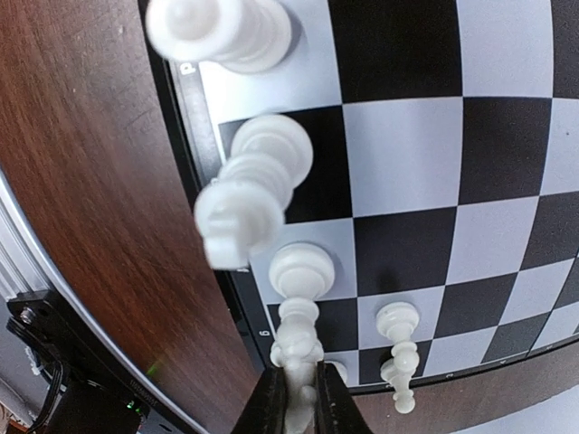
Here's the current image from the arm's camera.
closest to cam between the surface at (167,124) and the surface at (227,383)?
surface at (167,124)

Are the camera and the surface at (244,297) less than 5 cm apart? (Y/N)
N

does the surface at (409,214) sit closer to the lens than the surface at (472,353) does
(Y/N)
Y

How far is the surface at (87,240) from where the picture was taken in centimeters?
11.8

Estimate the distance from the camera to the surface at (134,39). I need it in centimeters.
7.7

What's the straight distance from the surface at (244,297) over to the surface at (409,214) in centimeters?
6.1

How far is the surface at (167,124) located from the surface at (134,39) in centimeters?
3.5

